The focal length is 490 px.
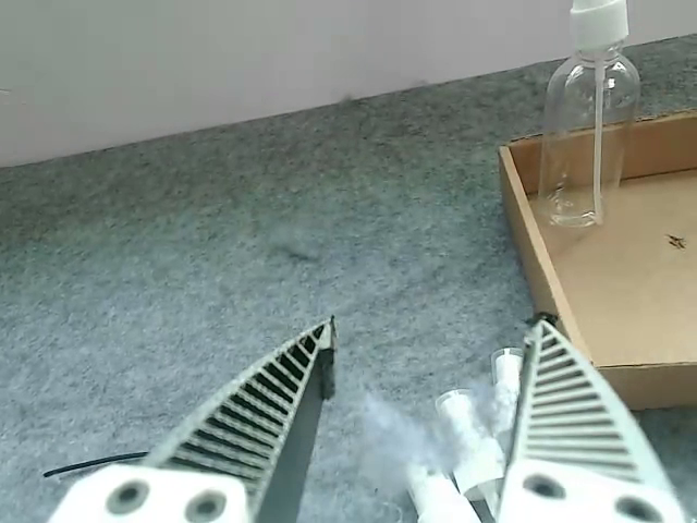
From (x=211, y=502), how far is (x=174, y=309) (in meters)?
0.256

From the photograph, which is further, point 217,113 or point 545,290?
point 217,113

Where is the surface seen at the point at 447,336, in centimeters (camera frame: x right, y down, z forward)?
(5.2, 3.9, 25.8)

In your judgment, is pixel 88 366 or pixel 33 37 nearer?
pixel 88 366

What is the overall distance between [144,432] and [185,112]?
304 mm

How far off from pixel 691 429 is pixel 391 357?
0.435 ft

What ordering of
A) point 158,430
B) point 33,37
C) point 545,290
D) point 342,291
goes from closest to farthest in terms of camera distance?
point 545,290 < point 158,430 < point 342,291 < point 33,37

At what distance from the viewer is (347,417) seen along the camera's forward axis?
0.785 feet

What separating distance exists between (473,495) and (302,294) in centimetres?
14.8

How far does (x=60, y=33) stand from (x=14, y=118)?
0.108 meters

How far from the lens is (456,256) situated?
0.294 meters

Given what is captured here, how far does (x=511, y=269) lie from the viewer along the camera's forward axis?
27.9cm

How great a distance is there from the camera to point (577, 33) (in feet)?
0.716

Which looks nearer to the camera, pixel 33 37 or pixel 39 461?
pixel 39 461

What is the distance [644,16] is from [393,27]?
201 mm

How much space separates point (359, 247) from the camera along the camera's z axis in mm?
316

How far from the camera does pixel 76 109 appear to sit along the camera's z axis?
0.452m

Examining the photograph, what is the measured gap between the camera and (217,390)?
0.266 m

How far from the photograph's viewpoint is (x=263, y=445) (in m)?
0.090

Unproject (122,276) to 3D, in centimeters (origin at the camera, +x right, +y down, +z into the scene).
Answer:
(-15.9, 1.0, 34.7)

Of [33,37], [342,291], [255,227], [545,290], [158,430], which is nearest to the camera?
[545,290]

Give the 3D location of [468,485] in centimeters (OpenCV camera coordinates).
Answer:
(4.7, 8.8, 19.3)

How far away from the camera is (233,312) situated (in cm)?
30.2
